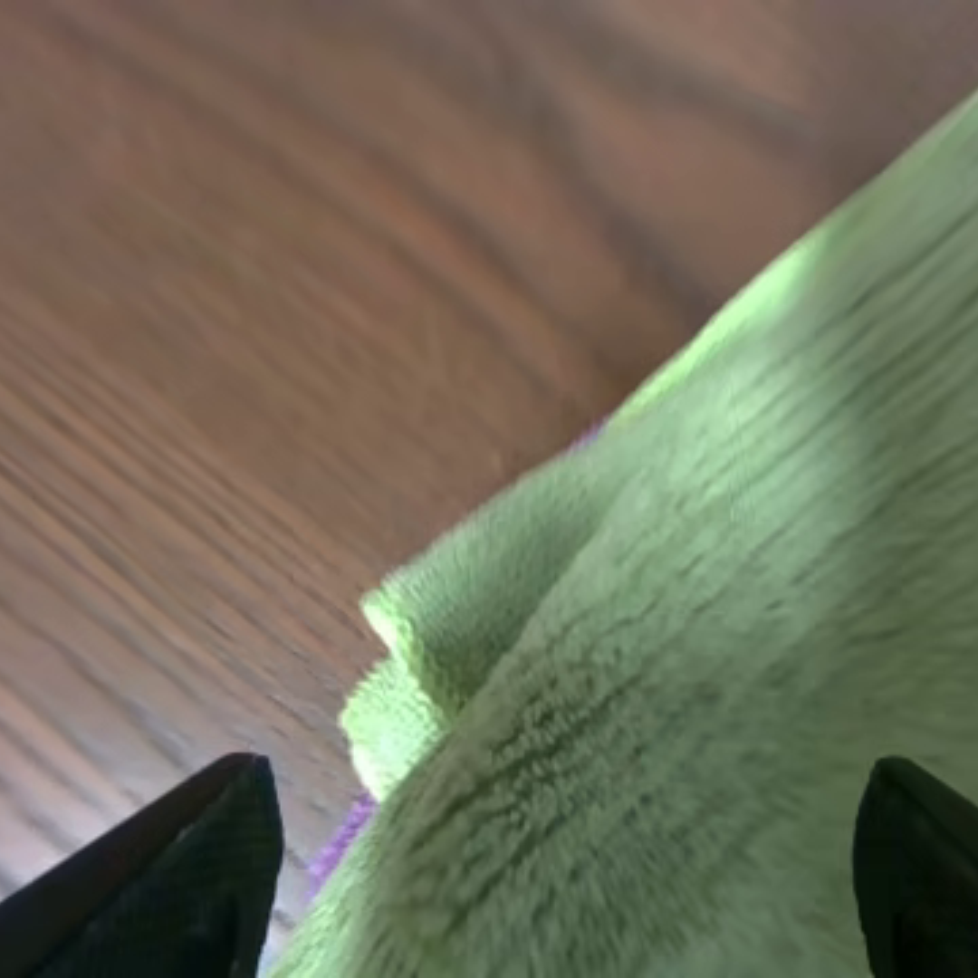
(1) left or right of the gripper, the cloth at pixel (x=968, y=531)?
Solution: Right!
